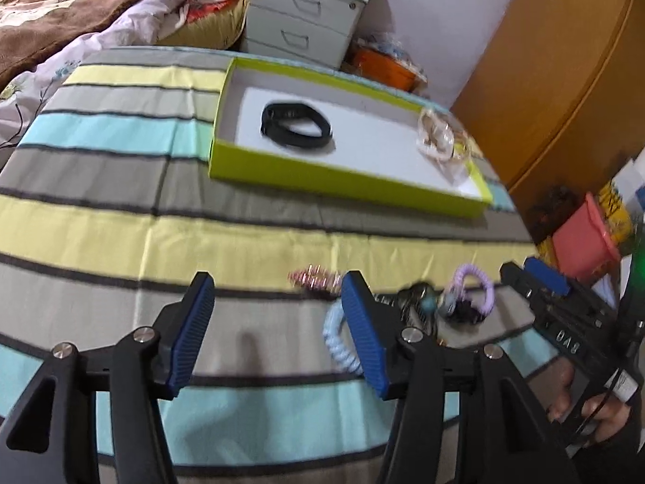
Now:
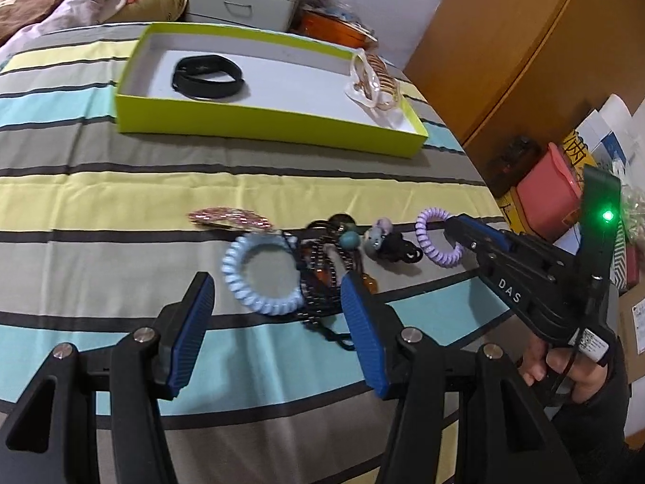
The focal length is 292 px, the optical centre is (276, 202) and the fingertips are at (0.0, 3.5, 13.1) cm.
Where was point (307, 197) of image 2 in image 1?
[392, 261]
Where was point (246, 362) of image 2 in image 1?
[336, 415]
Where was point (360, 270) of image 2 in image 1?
[435, 332]
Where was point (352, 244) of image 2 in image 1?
[430, 308]
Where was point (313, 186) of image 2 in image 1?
[396, 249]
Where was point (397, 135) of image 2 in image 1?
[468, 200]
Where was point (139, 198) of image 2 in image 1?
[239, 254]
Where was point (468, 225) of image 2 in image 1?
[528, 274]
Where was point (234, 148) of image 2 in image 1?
[326, 206]
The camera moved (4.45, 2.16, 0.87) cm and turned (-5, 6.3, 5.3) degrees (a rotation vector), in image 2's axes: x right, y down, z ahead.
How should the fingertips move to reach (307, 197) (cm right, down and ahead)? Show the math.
Same point in image 1: (392, 261)
Lens distortion: too large to triangulate
Depth by eye: about 20.6 cm
Right of the camera = (x - centre x) * depth / focal length = (307 - 276) * 20.6 / 292 = 2.2 cm
Down from the camera = (y - centre y) * depth / focal length = (197 - 202) * 20.6 / 292 = -0.4 cm
Offset = (right, down, depth) - fingertips = (2.2, -0.4, 20.6) - (0.0, 3.5, 13.1) = (2.2, -3.9, 7.5) cm
Would closing now pinch that exact spot? no
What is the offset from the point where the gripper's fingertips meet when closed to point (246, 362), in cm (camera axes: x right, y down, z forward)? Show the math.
Same point in image 1: (336, 415)
Lens distortion: too large to triangulate
Depth by eye: about 13.2 cm
Right of the camera: about -1.5 cm
Down from the camera: about 8.1 cm
Offset = (right, down, depth) - fingertips = (-1.5, 8.1, 13.2) - (0.0, 3.5, 13.1) = (-1.5, 4.6, 0.1) cm
Would closing now pinch that exact spot? no
